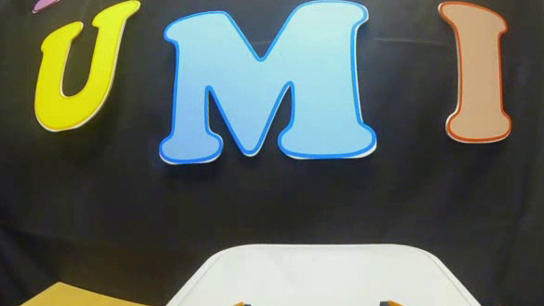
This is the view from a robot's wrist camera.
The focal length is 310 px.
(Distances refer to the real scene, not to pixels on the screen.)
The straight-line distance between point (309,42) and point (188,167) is 29.3 cm.
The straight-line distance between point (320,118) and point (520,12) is 50.1 cm.
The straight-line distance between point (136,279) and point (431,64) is 70.7 cm.
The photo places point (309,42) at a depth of 42.9 cm.
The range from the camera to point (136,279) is 51.2 cm.
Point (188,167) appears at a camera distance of 47.5 cm.
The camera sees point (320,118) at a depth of 42.6 cm.
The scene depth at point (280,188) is 45.4 cm.
